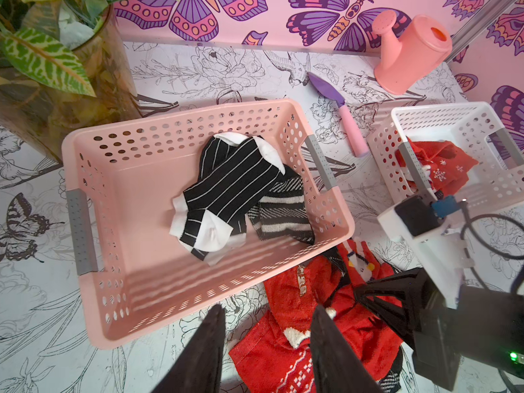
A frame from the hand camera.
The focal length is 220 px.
Question: If the image is split into two equal columns numbered 0 and 1 from the right, which holds the pink handle, column 0 or column 1?
Answer: Column 0

Question: If the pink handle gets towed away from the middle of the image, which side goes last, left or right?
Answer: Left

